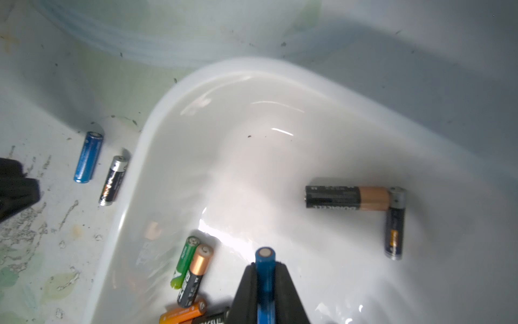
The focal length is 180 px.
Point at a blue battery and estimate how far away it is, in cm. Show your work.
Position in the image: (90, 151)
Endpoints: (81, 183), (96, 132)
Size in the image = √((96 - 81)² + (183 - 132)²) = 53 px
Actual size ≈ 4.4 cm
Depth = focal length · actual size / size in the image = 180 · 4.4 / 53 = 14.9 cm
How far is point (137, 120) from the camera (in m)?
0.151
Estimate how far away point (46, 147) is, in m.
0.172
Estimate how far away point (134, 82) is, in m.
0.148
